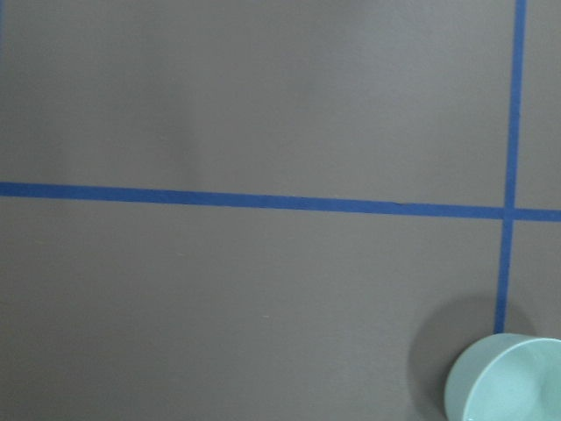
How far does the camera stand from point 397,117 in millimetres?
320

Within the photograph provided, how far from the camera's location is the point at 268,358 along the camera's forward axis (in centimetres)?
31.4

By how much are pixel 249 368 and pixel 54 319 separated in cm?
14.6

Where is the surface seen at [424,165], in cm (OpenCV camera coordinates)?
(11.5, -3.7, 32.5)

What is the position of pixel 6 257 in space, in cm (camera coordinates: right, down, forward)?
(-19.3, 3.2, 28.5)

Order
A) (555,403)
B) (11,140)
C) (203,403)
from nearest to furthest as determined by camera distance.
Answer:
(11,140)
(203,403)
(555,403)

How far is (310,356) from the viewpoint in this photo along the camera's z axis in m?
0.319

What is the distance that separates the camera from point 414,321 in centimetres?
32.9

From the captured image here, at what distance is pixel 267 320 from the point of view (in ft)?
1.026

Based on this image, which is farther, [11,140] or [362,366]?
[362,366]

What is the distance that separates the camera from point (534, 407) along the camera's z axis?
1.120 ft

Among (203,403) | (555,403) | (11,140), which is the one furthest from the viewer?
(555,403)

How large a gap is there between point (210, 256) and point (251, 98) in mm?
122

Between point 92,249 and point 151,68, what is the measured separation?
137 mm

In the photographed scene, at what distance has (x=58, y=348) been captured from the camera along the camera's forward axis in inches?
11.51

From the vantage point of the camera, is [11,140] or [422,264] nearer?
[11,140]

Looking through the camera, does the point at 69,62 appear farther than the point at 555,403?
No

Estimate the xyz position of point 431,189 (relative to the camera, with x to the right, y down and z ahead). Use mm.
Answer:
(121, -18, 326)

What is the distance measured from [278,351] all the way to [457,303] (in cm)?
15.1

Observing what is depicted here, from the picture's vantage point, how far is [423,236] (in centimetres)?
32.7

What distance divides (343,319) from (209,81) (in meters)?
0.209

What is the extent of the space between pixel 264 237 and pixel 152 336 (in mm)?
110

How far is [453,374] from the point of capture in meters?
0.323
